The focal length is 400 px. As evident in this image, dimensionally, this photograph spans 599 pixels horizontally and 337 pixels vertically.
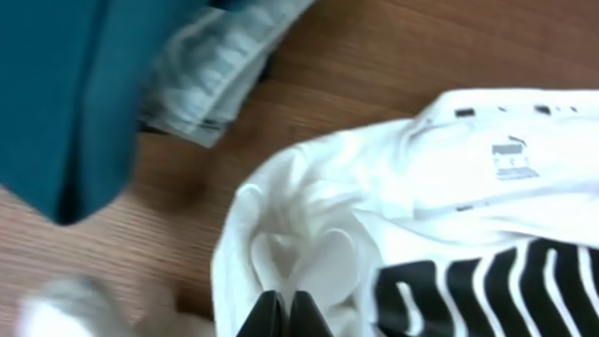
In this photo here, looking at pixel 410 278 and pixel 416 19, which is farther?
pixel 416 19

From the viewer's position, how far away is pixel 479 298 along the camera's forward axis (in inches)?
9.70

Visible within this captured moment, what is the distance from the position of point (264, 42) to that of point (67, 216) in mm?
101

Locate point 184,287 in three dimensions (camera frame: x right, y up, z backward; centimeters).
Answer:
(-6.5, -6.8, -22.6)

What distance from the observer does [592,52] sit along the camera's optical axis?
0.944 feet

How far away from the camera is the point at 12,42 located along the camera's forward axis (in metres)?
0.12

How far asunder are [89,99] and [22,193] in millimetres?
42

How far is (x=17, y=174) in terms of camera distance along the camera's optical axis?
0.416 feet

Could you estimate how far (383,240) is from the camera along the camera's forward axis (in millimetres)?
240

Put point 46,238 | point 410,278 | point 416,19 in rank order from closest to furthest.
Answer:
1. point 46,238
2. point 410,278
3. point 416,19

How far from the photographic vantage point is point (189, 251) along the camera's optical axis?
22.8cm

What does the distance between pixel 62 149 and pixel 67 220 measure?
0.03 meters

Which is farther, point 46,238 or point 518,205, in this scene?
point 518,205

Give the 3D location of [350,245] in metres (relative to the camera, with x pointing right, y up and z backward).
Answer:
(0.029, -0.045, -0.235)

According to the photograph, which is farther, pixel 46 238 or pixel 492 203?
pixel 492 203

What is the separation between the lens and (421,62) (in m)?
0.26

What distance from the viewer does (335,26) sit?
0.25 m

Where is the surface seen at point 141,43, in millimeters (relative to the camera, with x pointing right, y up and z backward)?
(-47, 37, -118)

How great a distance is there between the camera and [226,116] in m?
0.18

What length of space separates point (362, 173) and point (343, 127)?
3.1cm

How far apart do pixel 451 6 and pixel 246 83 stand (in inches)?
6.58

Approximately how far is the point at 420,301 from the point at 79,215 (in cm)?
18.8

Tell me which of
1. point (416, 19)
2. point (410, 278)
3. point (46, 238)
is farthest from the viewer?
point (416, 19)
